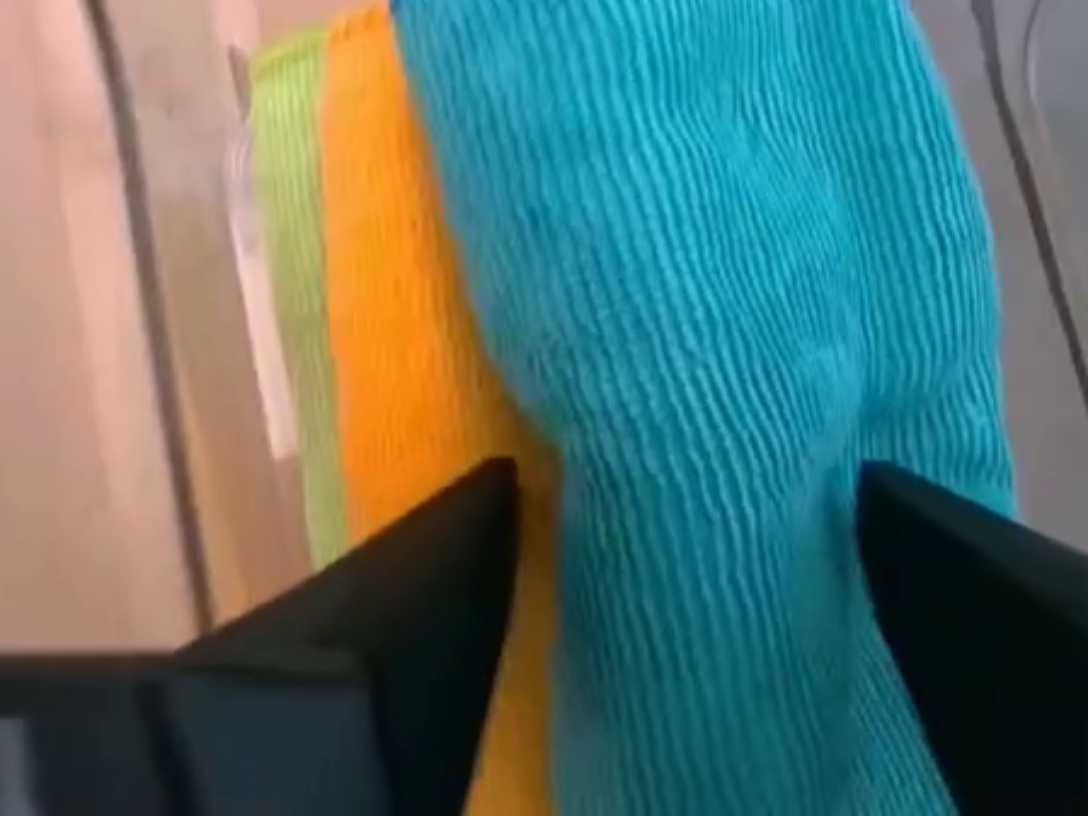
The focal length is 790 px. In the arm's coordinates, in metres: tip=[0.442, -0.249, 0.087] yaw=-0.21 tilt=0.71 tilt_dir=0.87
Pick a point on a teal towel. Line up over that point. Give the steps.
Teal towel: at (672, 284)
Going straight down, the gripper lands at: (679, 517)
Error right in the picture: about -0.012 m
Error up in the picture: about 0.024 m
Picture right, in the arm's axes = (cos(yaw), sin(yaw)) = (cos(-0.21), sin(-0.21)) = (0.978, -0.208)
Picture up, in the arm's axes = (-sin(yaw), cos(yaw)) = (0.208, 0.978)
Move = error right * picture right + error up * picture up = -0.012 * (0.978, -0.208) + 0.024 * (0.208, 0.978) = (-0.007, 0.026) m
Goal = tip + move = (0.442, -0.249) + (-0.007, 0.026) = (0.435, -0.223) m
Distance to move = sqrt((-0.007)^2 + 0.026^2) = 0.027 m
Already lined up (within 0.02 m)? 0.027 >= 0.02, so no
